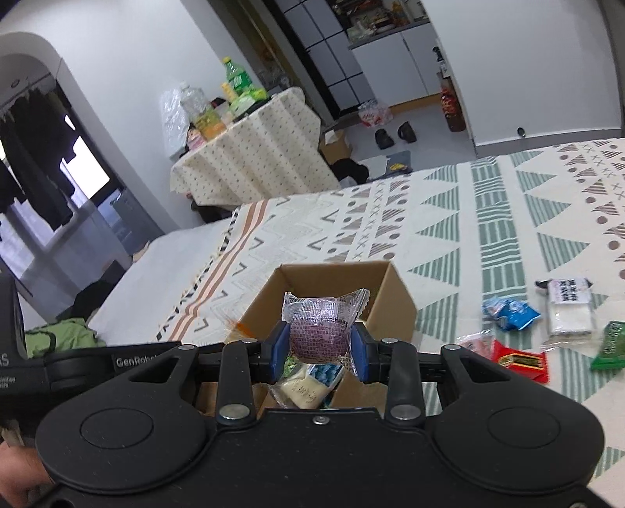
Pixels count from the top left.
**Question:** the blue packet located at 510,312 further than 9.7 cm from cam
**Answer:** yep

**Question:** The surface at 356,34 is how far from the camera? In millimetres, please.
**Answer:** around 2114 mm

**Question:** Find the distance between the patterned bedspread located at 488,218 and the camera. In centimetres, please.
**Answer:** around 37.1 cm

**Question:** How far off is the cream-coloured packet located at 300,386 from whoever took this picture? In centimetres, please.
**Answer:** around 26.1 cm

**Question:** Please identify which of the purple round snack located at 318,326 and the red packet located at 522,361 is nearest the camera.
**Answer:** the purple round snack

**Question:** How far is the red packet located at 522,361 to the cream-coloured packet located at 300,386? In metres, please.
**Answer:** around 0.204 m

